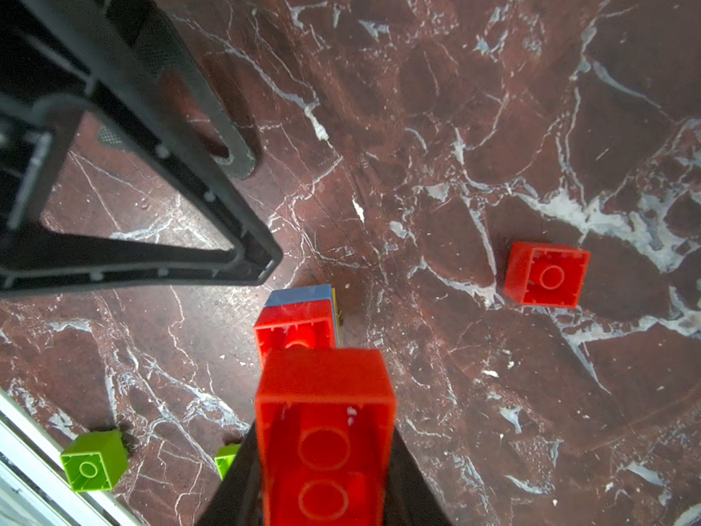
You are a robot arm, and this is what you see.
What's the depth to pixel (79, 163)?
From the lens, pixel (79, 163) is about 0.169 metres away.
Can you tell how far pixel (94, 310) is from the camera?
The scene depth at pixel (94, 310) is 0.193 metres.
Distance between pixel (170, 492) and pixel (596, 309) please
Pixel (170, 492) and pixel (596, 309) are 0.349 metres apart.
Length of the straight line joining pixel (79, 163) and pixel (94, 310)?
The distance of pixel (79, 163) from pixel (94, 310) is about 0.094 metres.
